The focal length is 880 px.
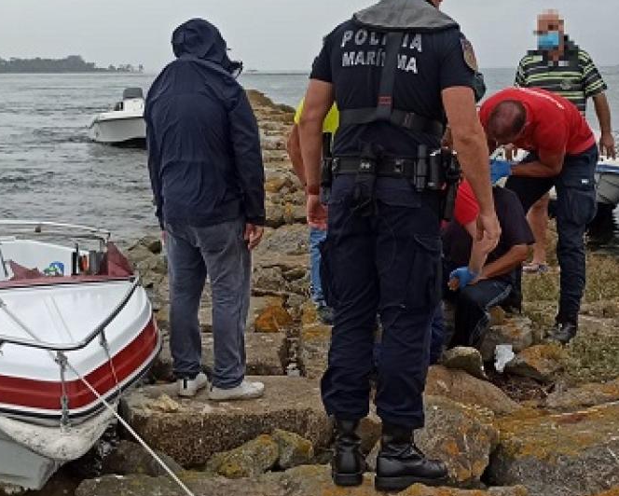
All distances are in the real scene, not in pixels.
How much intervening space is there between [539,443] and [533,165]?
265 cm

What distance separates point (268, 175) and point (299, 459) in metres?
13.1

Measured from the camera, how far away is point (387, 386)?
12.0ft

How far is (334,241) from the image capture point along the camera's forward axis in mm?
3658

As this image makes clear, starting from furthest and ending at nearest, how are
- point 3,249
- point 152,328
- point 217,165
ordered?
1. point 3,249
2. point 152,328
3. point 217,165

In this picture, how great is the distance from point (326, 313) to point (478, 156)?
3.06 m

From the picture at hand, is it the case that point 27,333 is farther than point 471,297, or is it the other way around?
point 471,297

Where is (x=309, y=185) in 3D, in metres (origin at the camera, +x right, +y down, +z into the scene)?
(0.00, -0.29, 3.97)

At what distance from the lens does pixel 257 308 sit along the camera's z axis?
23.1 feet

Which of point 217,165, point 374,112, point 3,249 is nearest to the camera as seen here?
point 374,112

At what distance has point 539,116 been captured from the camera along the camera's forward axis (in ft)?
19.5

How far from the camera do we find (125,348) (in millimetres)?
4911

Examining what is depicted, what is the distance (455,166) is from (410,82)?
392 millimetres

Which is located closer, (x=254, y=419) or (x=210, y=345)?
(x=254, y=419)

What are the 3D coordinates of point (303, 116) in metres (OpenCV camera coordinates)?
(-0.03, -0.57, 3.79)

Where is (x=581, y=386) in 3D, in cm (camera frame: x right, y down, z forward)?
(168, 86, 558)

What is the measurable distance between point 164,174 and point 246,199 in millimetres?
458

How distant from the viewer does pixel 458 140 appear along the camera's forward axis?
3442mm

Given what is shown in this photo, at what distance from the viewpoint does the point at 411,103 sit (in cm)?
344

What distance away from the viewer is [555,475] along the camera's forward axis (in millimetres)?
4039

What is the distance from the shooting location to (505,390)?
5.70 meters

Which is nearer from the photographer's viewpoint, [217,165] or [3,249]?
[217,165]

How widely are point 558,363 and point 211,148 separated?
289 cm
